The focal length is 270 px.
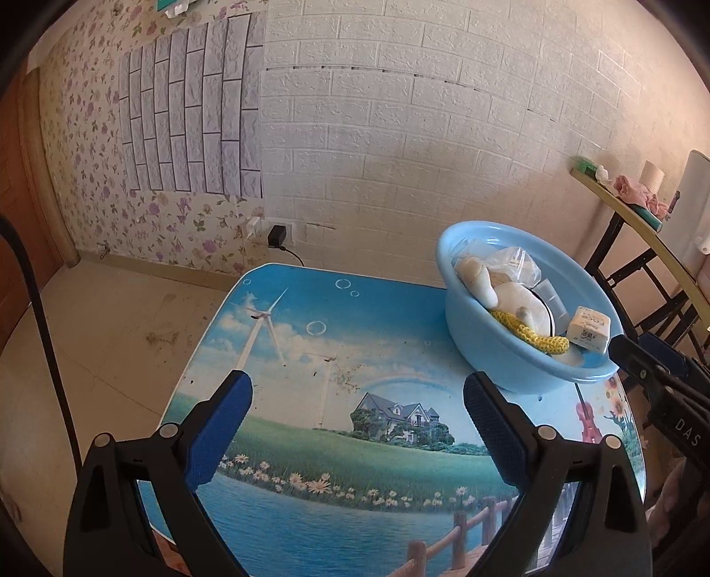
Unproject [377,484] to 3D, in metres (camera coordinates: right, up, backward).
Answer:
(0.016, -0.147, -0.177)

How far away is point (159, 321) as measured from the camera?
903 millimetres

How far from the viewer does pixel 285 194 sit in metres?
0.745

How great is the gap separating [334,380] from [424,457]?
109 mm

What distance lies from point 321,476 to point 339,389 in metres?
0.083

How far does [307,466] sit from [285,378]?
8.7cm

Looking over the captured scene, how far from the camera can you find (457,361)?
275mm

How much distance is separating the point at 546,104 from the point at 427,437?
77.5 cm

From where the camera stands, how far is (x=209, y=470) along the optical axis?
6.4 centimetres

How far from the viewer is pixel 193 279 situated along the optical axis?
1.042 meters

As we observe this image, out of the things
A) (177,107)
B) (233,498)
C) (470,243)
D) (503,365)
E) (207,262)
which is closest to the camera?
(233,498)

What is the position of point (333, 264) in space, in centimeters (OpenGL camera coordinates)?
(-7.9, 10.7, -89.5)

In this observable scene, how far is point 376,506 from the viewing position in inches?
6.41

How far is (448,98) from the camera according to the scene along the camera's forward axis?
49.9cm

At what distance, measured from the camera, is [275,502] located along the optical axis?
15.7cm

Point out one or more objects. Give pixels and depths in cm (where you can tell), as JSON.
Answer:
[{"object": "white plush toy", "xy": [477, 275], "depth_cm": 19.4}, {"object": "yellow knitted cord", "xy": [519, 329]}, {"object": "picture-printed table", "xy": [337, 355], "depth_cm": 26.9}, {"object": "charger", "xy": [278, 235], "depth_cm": 78.7}, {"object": "cream tissue pack", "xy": [590, 329], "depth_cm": 18.3}, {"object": "light blue basin", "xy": [479, 351], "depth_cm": 23.4}]

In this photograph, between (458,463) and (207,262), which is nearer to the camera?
(458,463)

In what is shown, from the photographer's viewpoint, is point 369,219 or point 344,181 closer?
point 344,181
